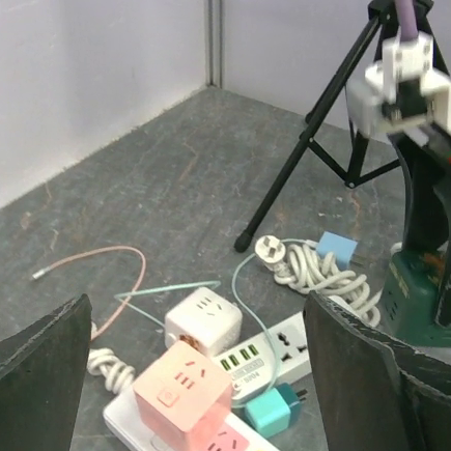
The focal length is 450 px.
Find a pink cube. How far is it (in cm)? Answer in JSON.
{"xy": [184, 384], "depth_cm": 35.5}
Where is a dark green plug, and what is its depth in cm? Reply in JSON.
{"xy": [410, 290], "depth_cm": 32.3}
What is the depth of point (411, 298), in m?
0.322
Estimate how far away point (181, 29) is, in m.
0.835
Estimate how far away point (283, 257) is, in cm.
52.7
